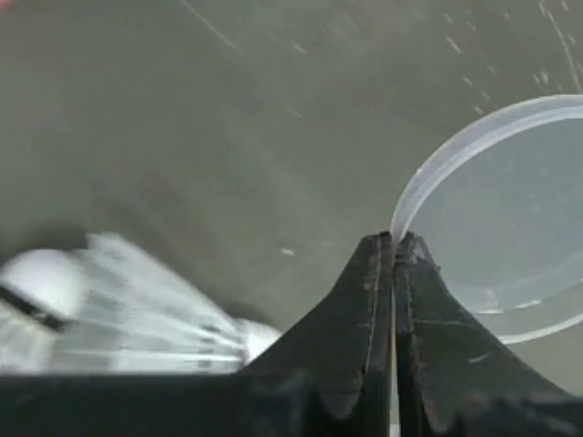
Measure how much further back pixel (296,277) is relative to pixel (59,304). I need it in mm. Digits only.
41
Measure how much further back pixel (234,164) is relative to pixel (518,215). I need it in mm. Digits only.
115
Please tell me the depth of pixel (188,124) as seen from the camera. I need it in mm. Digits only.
267
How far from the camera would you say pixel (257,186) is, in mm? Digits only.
276
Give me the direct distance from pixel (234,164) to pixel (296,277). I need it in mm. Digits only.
51
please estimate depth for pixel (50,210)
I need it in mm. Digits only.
261
